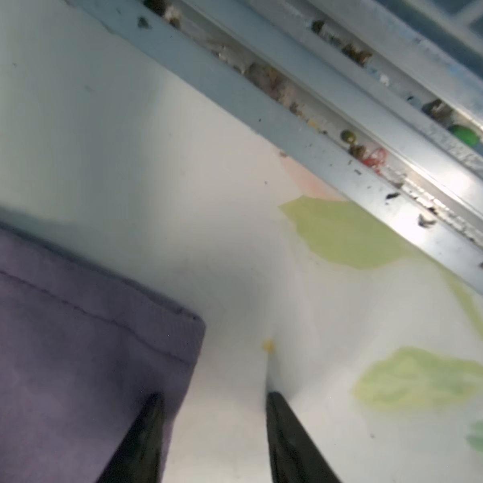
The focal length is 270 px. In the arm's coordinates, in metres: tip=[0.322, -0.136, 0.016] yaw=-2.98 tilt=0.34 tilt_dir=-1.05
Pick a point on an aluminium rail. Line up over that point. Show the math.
Aluminium rail: at (405, 167)
Where the gripper would land: (212, 386)
Gap right in the image ≈ 0.070 m
Gap up in the image ≈ 0.078 m
Image right, in the arm's axes = (cos(yaw), sin(yaw)) = (cos(-2.98), sin(-2.98)) = (-0.987, -0.161)
Image up, in the arm's axes = (-sin(yaw), cos(yaw)) = (0.161, -0.987)
Move = gap right * image right + gap up * image up = 0.070 * (-0.987, -0.161) + 0.078 * (0.161, -0.987) = (-0.057, -0.088) m
New position = tip + move = (0.322, -0.136) + (-0.057, -0.088) = (0.265, -0.224) m
Length of the move = sqrt((-0.057)^2 + (-0.088)^2) = 0.105 m
Lined up before the move (within 0.02 m)? 0.105 >= 0.02, so no
